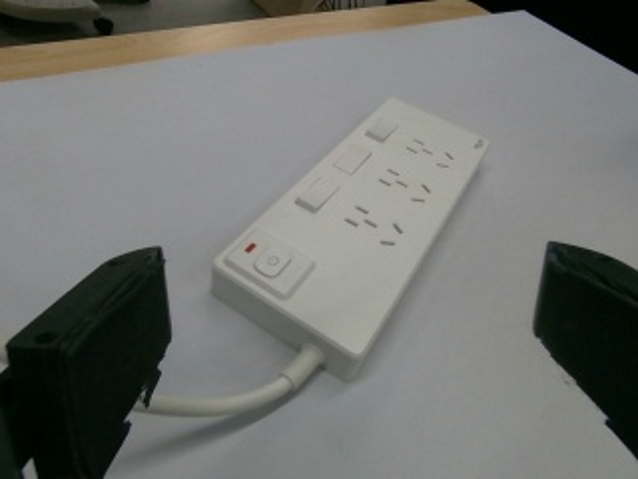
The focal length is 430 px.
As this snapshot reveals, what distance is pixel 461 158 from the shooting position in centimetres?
30.2

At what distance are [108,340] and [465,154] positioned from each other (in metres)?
0.28

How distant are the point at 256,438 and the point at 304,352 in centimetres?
4.2

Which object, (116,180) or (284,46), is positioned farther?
(284,46)

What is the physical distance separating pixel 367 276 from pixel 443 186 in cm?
9.5

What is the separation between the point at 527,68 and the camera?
473 millimetres

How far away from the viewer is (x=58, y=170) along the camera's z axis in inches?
10.49

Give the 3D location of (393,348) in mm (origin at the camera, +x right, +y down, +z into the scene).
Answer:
(38, 56, 224)

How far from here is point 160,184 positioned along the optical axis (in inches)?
10.74

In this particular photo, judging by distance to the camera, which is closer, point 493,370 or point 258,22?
point 493,370

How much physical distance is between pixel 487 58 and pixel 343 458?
0.44 meters

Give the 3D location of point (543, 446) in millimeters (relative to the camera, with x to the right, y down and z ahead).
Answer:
(105, 96, 203)

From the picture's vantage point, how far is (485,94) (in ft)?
1.38

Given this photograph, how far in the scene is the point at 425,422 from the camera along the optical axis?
201 mm

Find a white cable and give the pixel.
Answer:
[214,398]

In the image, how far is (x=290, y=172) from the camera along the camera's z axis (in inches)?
11.82

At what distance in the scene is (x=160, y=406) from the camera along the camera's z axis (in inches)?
6.17

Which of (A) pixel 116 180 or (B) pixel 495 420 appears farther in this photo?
(A) pixel 116 180
